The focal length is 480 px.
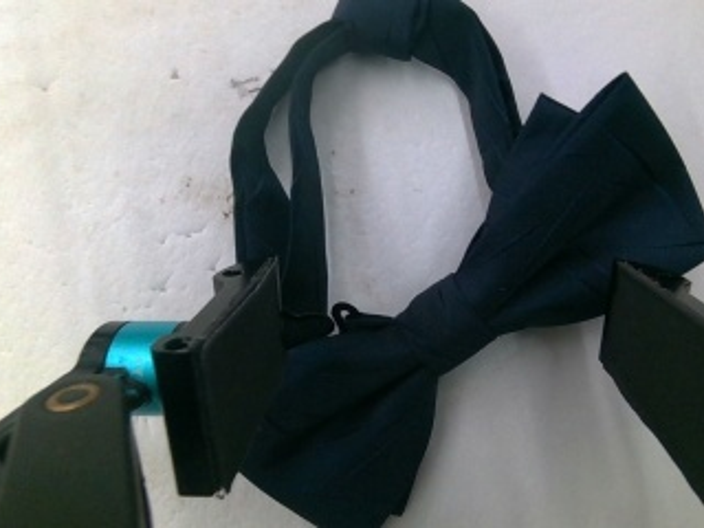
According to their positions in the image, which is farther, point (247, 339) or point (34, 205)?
point (34, 205)

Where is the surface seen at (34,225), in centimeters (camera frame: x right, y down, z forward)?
(-8.8, -1.1, 14.1)

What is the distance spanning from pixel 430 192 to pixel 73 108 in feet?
0.338

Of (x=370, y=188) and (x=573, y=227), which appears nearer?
(x=573, y=227)

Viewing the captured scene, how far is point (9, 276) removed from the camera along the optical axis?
0.141 m

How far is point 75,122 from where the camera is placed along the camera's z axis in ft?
0.463

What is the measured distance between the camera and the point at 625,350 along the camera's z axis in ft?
0.271

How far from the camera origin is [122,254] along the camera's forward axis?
136 millimetres

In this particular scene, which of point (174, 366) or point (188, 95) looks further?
point (188, 95)

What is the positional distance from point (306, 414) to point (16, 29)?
0.139 meters

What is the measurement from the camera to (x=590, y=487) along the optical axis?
0.115 metres

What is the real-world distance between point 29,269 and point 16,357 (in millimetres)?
24

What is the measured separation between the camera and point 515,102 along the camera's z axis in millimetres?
118

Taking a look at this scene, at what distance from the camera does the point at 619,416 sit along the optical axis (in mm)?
115

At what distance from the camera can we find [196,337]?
6.8cm

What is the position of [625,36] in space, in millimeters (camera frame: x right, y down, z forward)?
(73, -61, 120)

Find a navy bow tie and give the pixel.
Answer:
[570,221]

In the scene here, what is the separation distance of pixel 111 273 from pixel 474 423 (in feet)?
0.346
